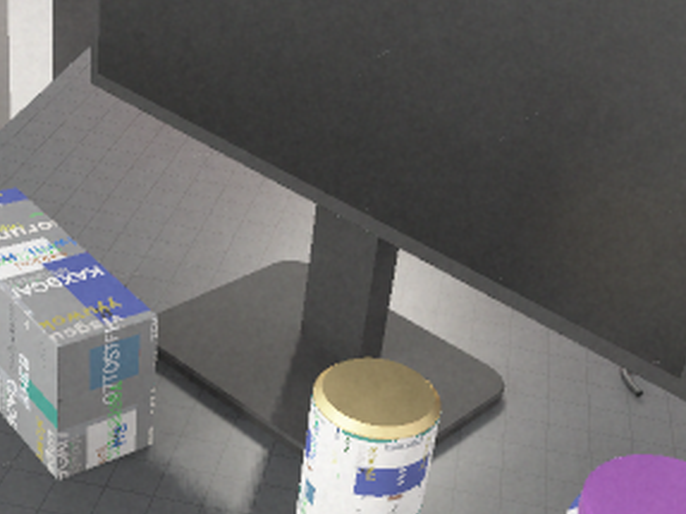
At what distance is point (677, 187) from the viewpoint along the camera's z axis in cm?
58.8

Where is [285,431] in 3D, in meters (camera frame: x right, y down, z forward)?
(-0.036, 0.110, 0.736)

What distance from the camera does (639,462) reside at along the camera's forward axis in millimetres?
547

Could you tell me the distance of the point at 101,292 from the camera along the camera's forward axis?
691mm

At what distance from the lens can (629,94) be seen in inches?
23.22

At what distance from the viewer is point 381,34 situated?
688mm

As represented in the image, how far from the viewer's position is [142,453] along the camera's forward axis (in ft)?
2.35

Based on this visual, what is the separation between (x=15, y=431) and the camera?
721mm

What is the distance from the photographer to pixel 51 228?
748mm

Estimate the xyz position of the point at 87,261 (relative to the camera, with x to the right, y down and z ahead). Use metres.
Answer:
(-0.156, 0.003, 0.719)

